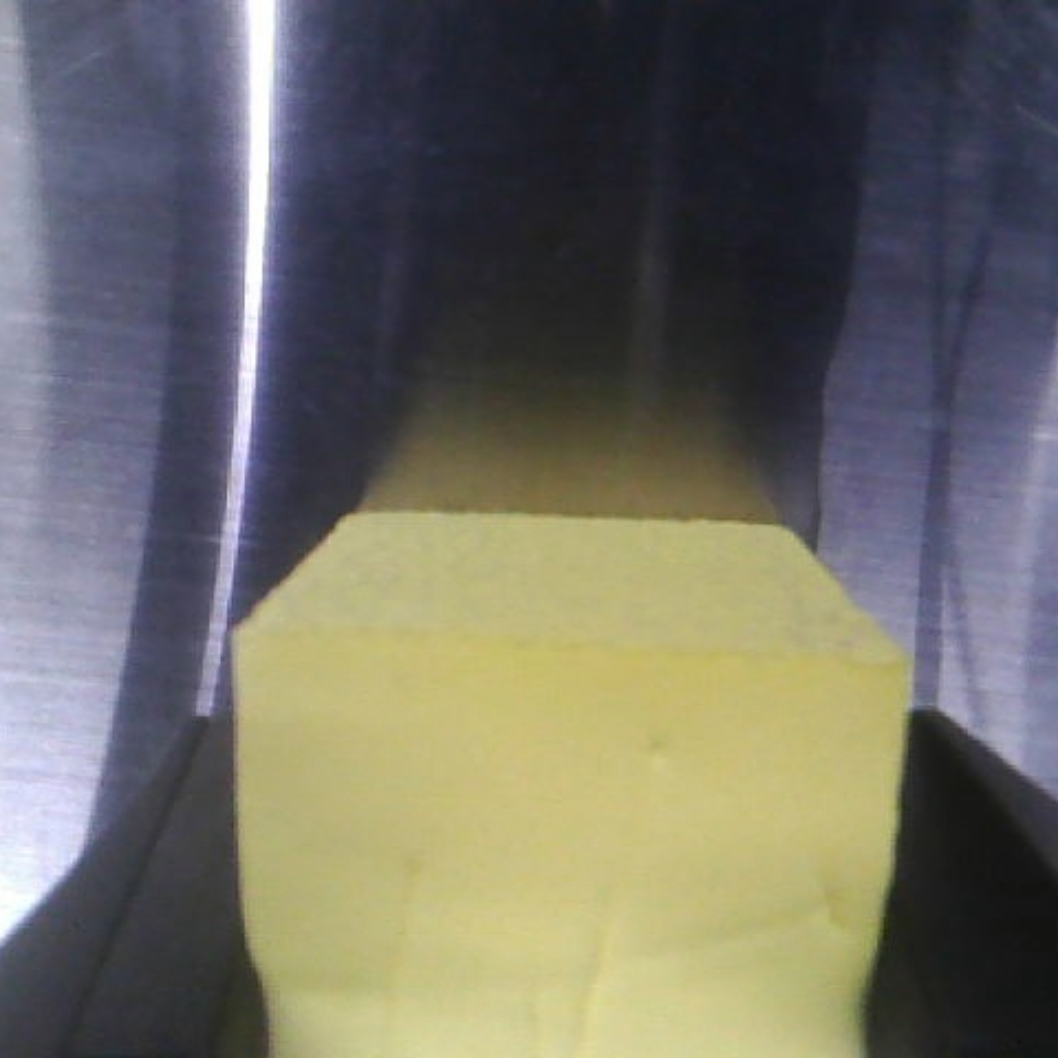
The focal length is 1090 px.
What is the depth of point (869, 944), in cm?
7.9
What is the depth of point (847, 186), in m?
0.122
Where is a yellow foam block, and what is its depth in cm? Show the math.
Position in the image: (569, 765)
Edges: (239, 785), (895, 785)
Span in pixels = 895 - 239 = 656 px
Actual span ≈ 4.6 cm
Depth = focal length * actual span / span in pixels = 1090 * 4.6 / 656 = 7.6 cm
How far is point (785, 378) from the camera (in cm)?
12.6
